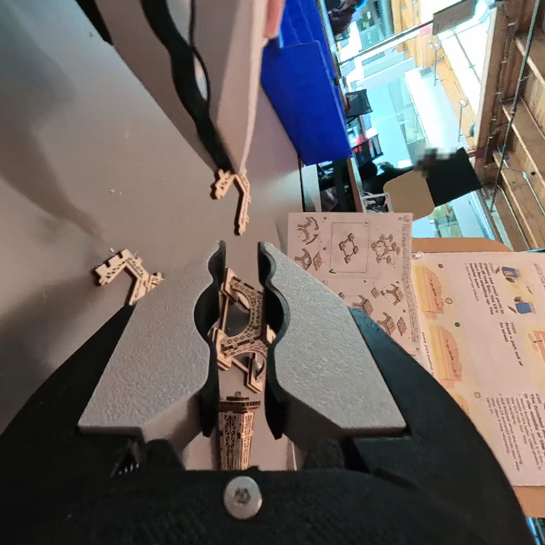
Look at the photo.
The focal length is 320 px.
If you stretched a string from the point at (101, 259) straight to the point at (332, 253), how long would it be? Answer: 32.8 cm
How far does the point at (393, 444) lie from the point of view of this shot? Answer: 6.4 cm
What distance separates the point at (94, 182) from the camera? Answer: 16.3 cm
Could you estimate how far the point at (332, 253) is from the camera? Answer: 44.0 cm
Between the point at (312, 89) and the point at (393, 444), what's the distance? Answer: 58.3 cm
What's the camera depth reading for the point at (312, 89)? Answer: 53.9 cm
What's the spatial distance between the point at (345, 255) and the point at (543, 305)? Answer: 27.6 cm
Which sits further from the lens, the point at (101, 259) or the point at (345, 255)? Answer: the point at (345, 255)
